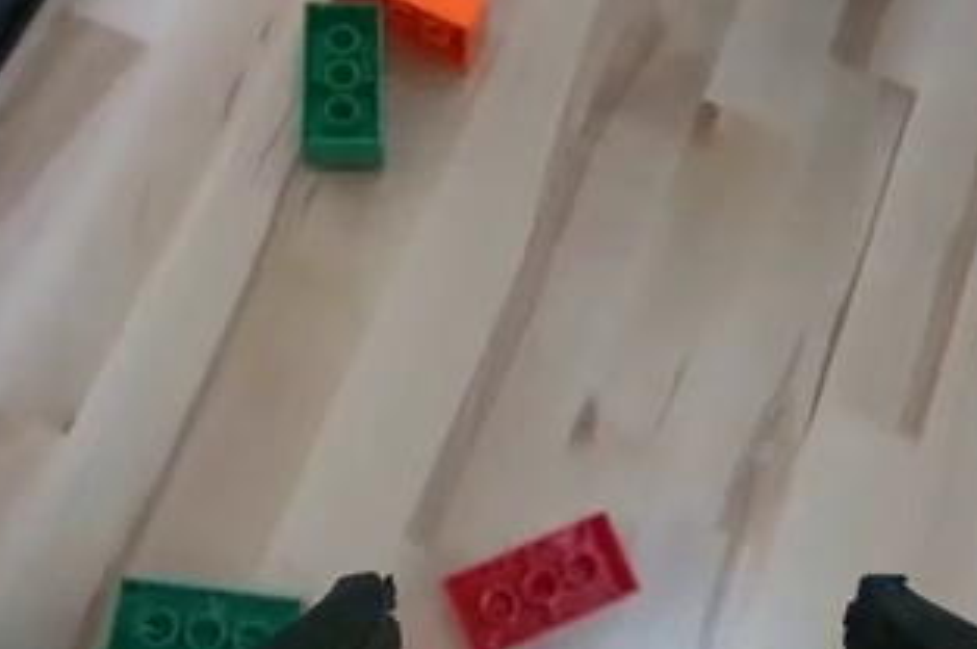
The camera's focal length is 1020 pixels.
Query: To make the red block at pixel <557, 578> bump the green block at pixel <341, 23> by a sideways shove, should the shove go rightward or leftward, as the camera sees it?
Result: leftward
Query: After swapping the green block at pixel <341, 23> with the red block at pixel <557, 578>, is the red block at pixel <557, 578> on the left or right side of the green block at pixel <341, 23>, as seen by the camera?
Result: left
